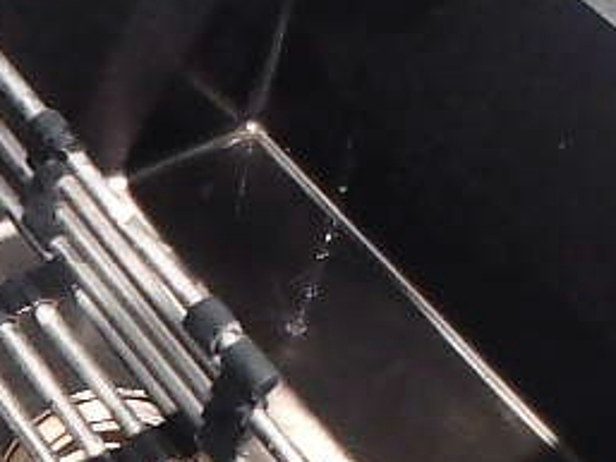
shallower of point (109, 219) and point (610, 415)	point (109, 219)
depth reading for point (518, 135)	0.537 m
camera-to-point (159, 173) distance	0.638 m
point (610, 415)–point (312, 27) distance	0.263 m
